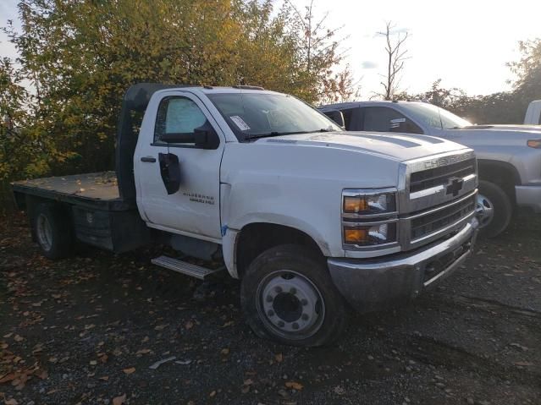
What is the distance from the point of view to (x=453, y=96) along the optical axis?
17715mm

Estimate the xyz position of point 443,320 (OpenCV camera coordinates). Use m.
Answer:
(1.53, 1.05, 3.68)

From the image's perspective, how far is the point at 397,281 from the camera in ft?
9.18

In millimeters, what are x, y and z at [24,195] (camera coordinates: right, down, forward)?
(-3678, -101, 6219)

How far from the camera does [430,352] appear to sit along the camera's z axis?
126 inches

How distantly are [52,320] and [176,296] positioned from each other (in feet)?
3.96

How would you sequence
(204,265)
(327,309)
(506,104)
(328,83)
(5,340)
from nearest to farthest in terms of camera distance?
1. (327,309)
2. (5,340)
3. (204,265)
4. (328,83)
5. (506,104)

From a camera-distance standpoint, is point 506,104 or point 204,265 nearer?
point 204,265

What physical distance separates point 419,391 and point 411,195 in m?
1.31

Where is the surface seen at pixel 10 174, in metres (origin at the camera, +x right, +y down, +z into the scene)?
(-4.91, -0.53, 7.87)

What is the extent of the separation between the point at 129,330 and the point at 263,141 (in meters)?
2.12

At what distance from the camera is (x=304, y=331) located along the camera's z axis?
128 inches

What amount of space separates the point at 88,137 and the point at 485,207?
754cm

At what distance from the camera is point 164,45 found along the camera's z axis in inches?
302

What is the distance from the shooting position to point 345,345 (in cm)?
334

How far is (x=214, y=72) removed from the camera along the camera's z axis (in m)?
8.39

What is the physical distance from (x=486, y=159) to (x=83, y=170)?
783cm

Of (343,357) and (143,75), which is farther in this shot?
(143,75)

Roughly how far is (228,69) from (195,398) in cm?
690

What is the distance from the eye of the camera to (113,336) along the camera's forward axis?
3719mm

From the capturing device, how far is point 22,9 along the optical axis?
718 cm

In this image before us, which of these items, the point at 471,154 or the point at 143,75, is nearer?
the point at 471,154

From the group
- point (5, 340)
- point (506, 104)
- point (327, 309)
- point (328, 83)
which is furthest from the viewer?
point (506, 104)
